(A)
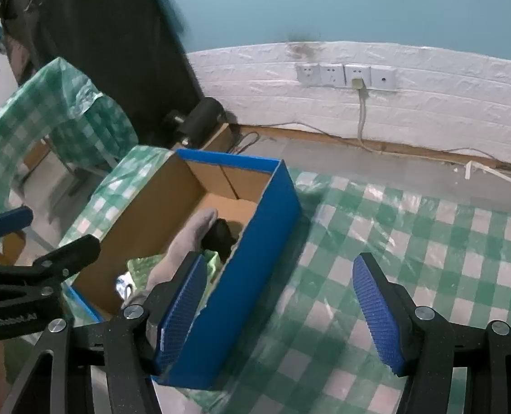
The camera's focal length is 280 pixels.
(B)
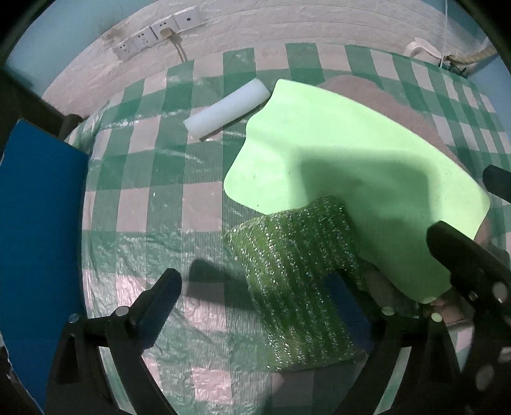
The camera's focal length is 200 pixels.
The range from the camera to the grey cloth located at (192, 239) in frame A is 36.7 cm.
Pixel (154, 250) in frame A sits 48.5 cm from the camera.
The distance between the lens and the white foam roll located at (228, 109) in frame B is 13.1 cm.
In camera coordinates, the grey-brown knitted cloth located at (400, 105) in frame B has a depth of 10.6 cm.
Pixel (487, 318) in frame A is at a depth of 25.5 cm.
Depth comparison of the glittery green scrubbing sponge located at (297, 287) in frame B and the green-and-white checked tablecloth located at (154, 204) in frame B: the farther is the green-and-white checked tablecloth.
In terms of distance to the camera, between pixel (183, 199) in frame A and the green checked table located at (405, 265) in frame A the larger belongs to pixel (183, 199) in frame A.
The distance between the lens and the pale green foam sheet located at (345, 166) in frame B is 10.1 cm.
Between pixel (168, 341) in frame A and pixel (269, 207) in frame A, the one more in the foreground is pixel (168, 341) in frame A.
